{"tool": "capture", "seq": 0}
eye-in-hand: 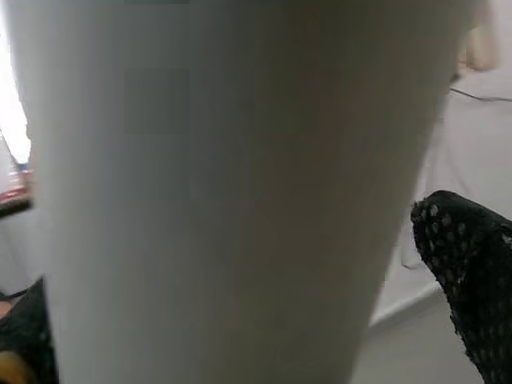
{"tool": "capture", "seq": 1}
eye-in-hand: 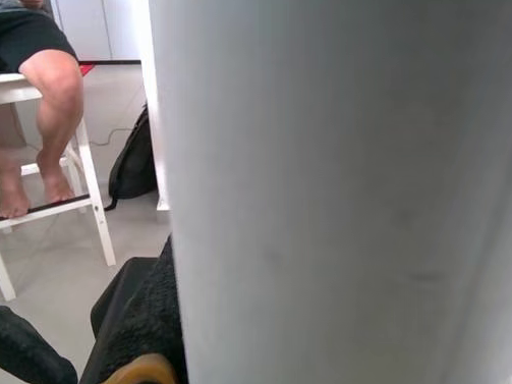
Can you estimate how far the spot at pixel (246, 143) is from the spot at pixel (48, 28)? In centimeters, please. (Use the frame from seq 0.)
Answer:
4.4 cm
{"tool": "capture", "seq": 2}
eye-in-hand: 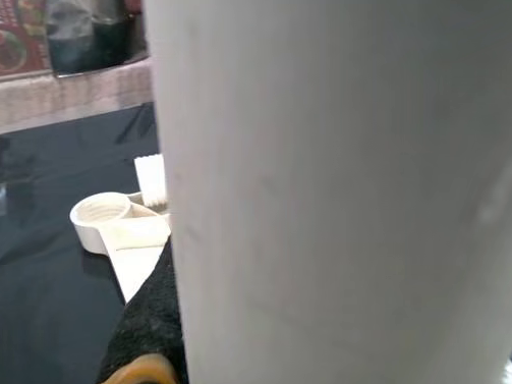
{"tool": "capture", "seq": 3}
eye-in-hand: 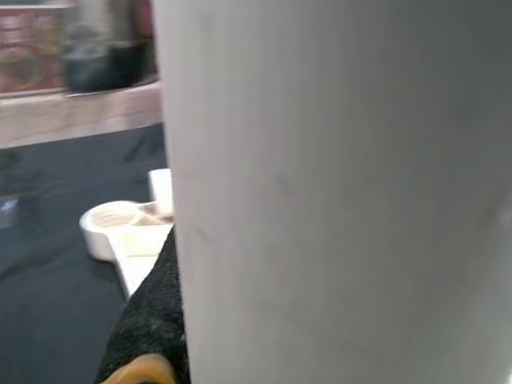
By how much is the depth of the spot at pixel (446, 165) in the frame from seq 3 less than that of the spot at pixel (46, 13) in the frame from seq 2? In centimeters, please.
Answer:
83.1 cm
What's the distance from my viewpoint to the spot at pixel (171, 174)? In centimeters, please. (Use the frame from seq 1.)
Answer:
6.1 cm
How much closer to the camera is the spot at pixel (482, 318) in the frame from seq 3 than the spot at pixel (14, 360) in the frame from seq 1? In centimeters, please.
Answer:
14.8 cm
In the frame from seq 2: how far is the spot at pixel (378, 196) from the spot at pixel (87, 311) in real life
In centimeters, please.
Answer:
32.7 cm
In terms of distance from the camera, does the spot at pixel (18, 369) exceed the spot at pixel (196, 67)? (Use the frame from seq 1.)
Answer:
yes
